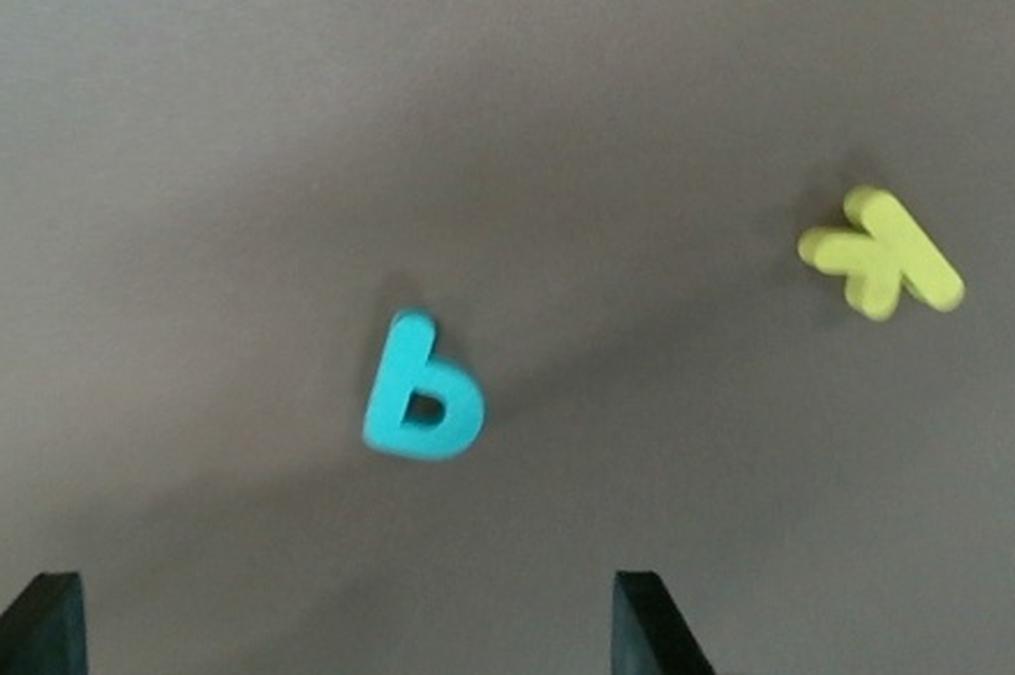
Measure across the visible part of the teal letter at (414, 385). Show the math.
Actual size ≈ 2.4 cm
Edge pixels: (377, 376), (483, 402)
Apparent size = √((483 − 377)² + (402 − 376)²) = 109 px
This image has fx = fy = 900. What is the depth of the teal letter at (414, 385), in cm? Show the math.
Depth = focal length × actual size ÷ apparent size = 900 × 2.4 ÷ 109 = 19.8 cm
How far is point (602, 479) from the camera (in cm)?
21.4
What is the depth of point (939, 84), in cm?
19.5
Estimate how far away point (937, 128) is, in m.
0.20
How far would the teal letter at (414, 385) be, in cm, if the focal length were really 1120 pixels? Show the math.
Depth = focal length × actual size ÷ apparent size = 1120 × 2.4 ÷ 109 = 24.7 cm
